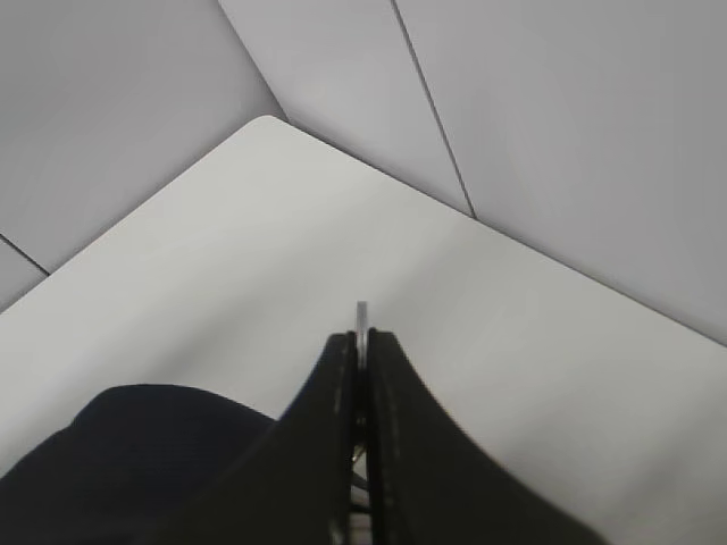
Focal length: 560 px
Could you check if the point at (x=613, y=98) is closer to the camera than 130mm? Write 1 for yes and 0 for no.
0
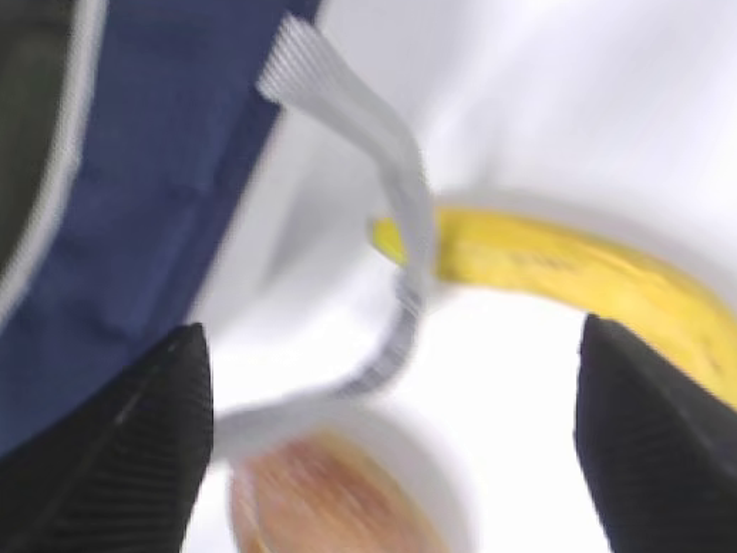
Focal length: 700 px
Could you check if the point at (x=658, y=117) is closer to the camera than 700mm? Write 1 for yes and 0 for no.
1
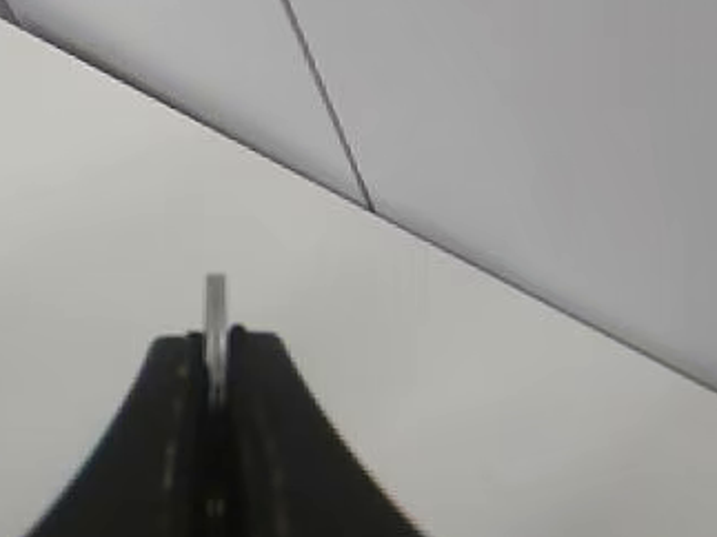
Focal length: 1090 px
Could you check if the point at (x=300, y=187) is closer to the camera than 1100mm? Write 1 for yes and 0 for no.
1
